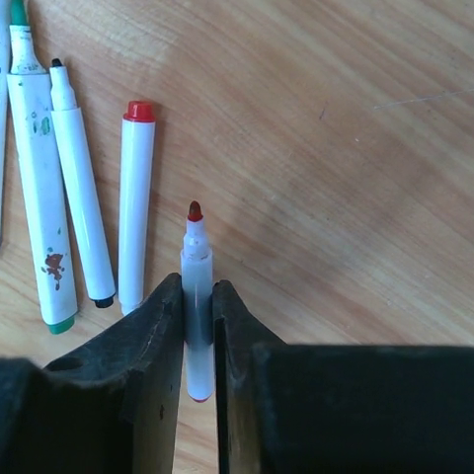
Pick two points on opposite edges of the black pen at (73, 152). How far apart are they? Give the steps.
True size ≈ 8.4 cm
Opposite edges: (55, 59), (104, 307)
Apparent size = √((104 − 55)² + (307 − 59)²) = 253 px
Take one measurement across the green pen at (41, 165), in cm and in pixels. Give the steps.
True size ≈ 1.3 cm
Opposite edges: (19, 169), (59, 163)
Apparent size = √((59 − 19)² + (169 − 163)²) = 40 px
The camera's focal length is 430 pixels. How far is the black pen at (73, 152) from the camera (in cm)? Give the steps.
Depth = focal length × true size ÷ apparent size = 430 × 8.4 ÷ 253 = 14.3 cm
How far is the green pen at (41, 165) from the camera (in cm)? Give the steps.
Depth = focal length × true size ÷ apparent size = 430 × 1.3 ÷ 40 = 14.0 cm
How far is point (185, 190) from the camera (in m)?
0.144
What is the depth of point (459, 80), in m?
0.126
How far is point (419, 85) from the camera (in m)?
0.127
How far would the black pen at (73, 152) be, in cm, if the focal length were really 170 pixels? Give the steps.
Depth = focal length × true size ÷ apparent size = 170 × 8.4 ÷ 253 = 5.6 cm
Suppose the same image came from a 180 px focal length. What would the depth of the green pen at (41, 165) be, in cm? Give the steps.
Depth = focal length × true size ÷ apparent size = 180 × 1.3 ÷ 40 = 5.8 cm
